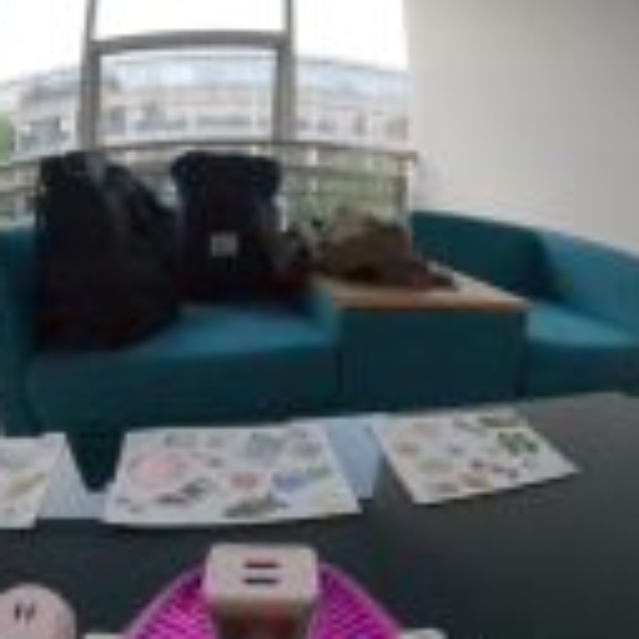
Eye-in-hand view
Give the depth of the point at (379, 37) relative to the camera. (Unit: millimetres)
2580 millimetres
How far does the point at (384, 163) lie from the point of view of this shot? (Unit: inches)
109.1 inches
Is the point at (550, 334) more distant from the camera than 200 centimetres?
no
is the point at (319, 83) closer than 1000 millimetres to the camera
no
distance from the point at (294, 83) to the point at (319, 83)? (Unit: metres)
0.164 metres
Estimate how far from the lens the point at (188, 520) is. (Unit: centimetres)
31.0 centimetres
